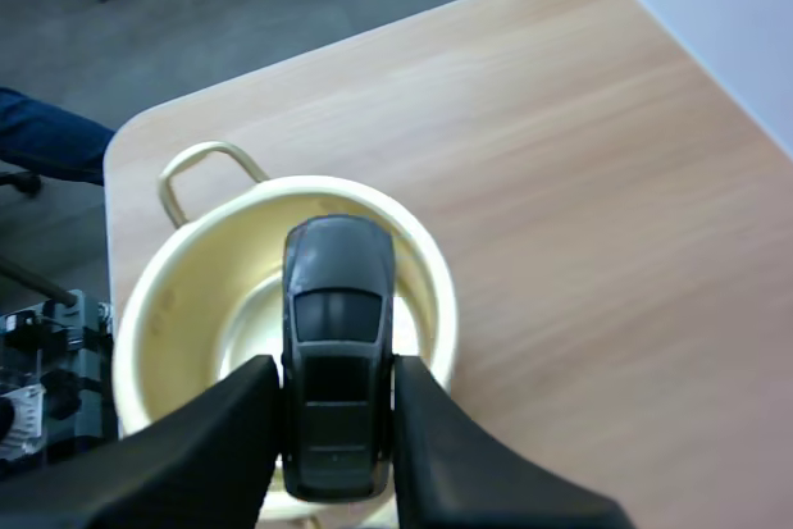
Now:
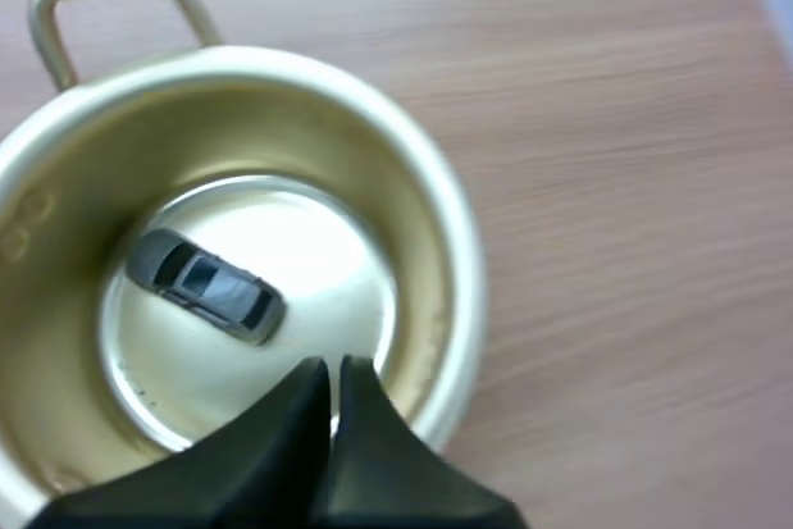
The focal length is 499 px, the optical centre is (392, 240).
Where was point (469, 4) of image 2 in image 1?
[447, 108]
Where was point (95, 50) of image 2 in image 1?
[197, 202]
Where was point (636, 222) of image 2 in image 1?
[609, 236]
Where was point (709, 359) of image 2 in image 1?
[697, 333]
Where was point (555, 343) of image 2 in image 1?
[557, 343]
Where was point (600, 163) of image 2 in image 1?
[570, 198]
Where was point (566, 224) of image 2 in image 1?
[551, 249]
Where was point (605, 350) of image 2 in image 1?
[601, 341]
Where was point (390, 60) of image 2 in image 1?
[395, 162]
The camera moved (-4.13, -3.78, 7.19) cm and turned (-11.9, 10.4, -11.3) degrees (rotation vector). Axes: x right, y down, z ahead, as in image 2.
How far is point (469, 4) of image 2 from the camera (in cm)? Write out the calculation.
In image 1: (447, 108)
Lens distortion: small
Without the rotation = (447, 108) rotated by (11.9, -10.4, 11.3) degrees = (394, -3)
Shift in x = 394 - 469 = -75 px
Pixels from centre = 394 - 392 = 2 px
Depth = (focal length * move right - pixels from centre * move ahead) / shift = (499 * (-4.13) - 2 * 7.19) / (-75) = (-2060.87 - 14.38) / (-75) = -2075.25 / (-75) = 27.7 cm
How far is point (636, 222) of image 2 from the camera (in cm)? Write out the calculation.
In image 1: (609, 236)
Lens distortion: small
Without the rotation = (609, 236) rotated by (11.9, -10.4, 11.3) degrees = (517, 167)
Shift in x = 517 - 636 = -119 px
Pixels from centre = 517 - 392 = 125 px
Depth = (focal length * move right - pixels from centre * move ahead) / shift = (499 * (-4.13) - 125 * 7.19) / (-119) = (-2060.87 - 898.75) / (-119) = -2959.62 / (-119) = 24.9 cm
